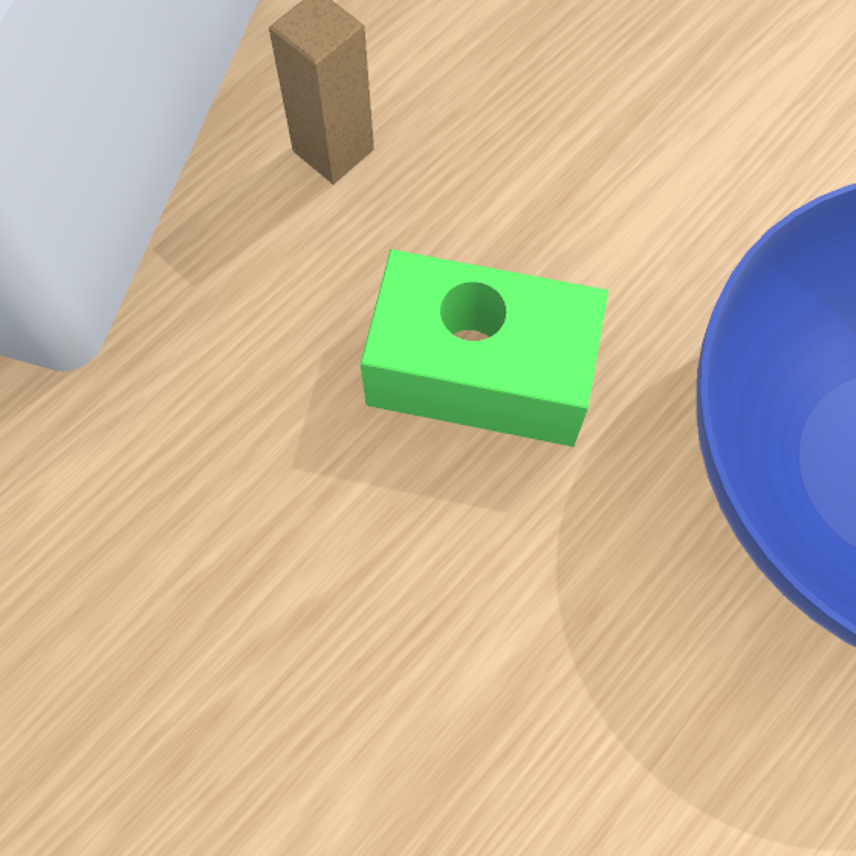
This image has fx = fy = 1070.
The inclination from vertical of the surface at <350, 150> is 0°.
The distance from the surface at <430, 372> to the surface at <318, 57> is 3.7in.
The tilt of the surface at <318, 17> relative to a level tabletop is 0°.
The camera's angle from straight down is 21°.
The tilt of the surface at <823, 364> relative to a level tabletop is 29°.
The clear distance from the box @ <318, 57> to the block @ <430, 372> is 1.8in.
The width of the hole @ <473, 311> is 0.7in.
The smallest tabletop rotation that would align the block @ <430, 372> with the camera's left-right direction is 12°.
